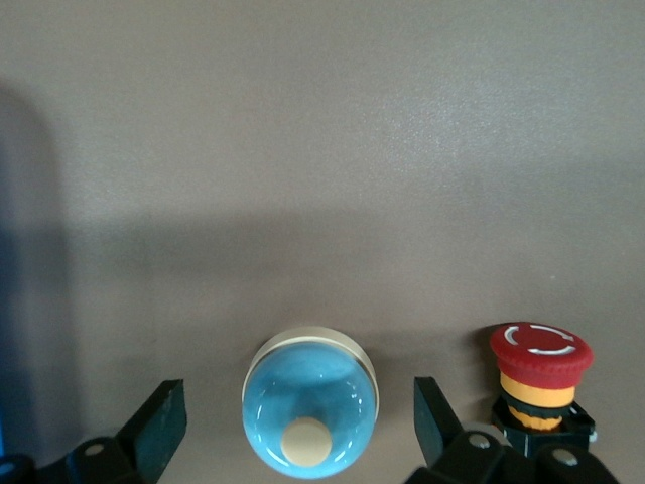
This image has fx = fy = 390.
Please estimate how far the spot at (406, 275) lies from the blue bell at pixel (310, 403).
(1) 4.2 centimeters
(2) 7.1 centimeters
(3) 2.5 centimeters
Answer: (2) 7.1 centimeters
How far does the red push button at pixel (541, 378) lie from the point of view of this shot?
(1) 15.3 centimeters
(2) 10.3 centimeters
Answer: (1) 15.3 centimeters
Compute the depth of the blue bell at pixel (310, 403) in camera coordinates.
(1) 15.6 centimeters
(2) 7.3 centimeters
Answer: (1) 15.6 centimeters
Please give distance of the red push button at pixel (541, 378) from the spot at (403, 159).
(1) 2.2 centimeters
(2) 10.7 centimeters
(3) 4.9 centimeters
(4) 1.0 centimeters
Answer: (2) 10.7 centimeters
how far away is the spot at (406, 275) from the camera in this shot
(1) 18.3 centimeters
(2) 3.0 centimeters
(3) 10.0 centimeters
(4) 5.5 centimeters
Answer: (1) 18.3 centimeters
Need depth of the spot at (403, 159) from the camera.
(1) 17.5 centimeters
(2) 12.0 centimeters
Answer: (1) 17.5 centimeters
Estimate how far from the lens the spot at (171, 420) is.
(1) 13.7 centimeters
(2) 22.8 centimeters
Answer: (1) 13.7 centimeters
